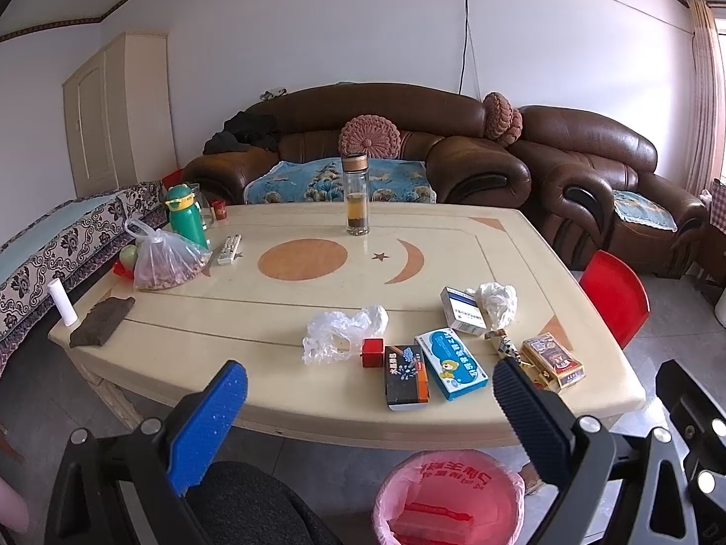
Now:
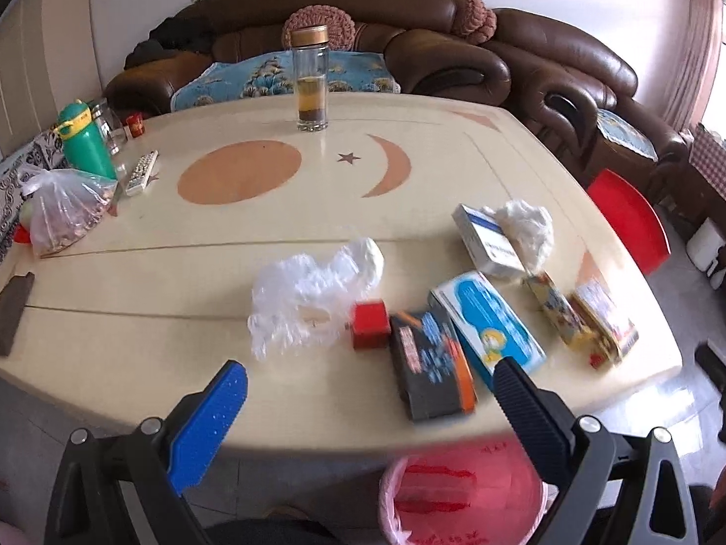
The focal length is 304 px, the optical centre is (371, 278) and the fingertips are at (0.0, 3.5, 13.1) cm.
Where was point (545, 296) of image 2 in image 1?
[498, 344]
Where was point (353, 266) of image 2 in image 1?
[368, 320]
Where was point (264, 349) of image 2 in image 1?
[309, 356]
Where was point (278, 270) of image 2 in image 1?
[323, 315]
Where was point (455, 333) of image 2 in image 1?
[423, 358]
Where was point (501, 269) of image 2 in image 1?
[465, 326]
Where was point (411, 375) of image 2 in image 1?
[390, 376]
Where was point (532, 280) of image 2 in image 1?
[491, 334]
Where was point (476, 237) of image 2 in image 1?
[450, 307]
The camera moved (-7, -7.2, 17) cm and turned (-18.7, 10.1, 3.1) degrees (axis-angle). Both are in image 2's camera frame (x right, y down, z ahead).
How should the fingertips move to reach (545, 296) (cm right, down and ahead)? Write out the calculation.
In image 1: (498, 344)
Lens distortion: too large to triangulate
Estimated depth ≈ 28.1 cm
Right of the camera ≈ 18.2 cm
Down from the camera ≈ 2.0 cm
From the fingertips = (right, down, depth) - fingertips = (18.2, 2.0, 28.1) - (0.0, 3.5, 13.1) = (18.2, -1.5, 15.0) cm
If I closed now, would that point be between the fingertips? no
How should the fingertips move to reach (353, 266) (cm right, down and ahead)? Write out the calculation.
In image 1: (368, 320)
Lens distortion: small
With the camera's turn undone = (368, 320) rotated by (18.7, -10.1, -3.1) degrees = (313, 221)
Shift in y = 221 - 266 = -45 px
Pixels from centre = 221 - 278 = -57 px
Depth = (focal length · move down - pixels from centre · move ahead) / shift = (304 · (-7.2) - (-57) · 17) / (-45) = (-2188.8 - (-969)) / (-45) = -1219.8 / (-45) = 27.1 cm
Right of the camera = (x - centre x) · depth / focal length = (353 - 371) · 27.1 / 304 = -1.6 cm
Down from the camera = (y - centre y) · depth / focal length = (266 - 278) · 27.1 / 304 = -1.1 cm
From the fingertips = (right, down, depth) - fingertips = (-1.6, -1.1, 27.1) - (0.0, 3.5, 13.1) = (-1.6, -4.6, 14.0) cm
If I closed now, would that point be between the fingertips? no
